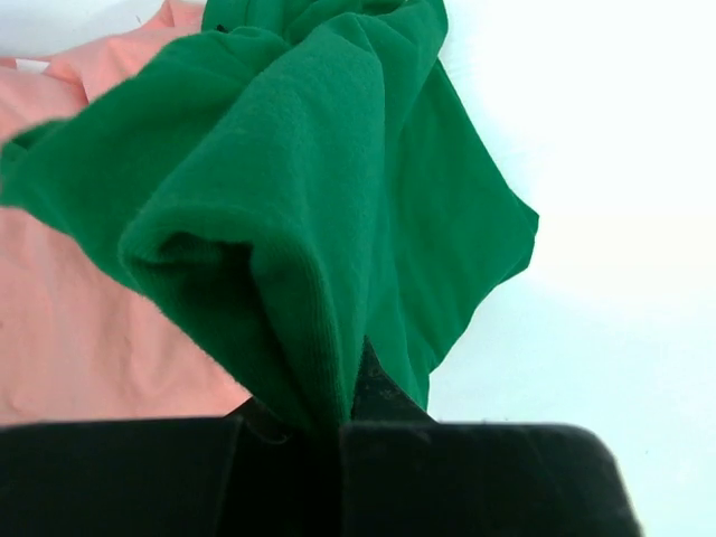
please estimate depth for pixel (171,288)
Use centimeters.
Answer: 7.2 centimeters
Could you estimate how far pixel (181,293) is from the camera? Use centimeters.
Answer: 7.3 centimeters
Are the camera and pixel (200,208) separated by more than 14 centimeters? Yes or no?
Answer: no
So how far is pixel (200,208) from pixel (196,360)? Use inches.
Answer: 8.7 inches
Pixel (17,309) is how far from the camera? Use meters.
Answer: 0.255 meters
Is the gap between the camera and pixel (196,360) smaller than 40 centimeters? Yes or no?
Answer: yes
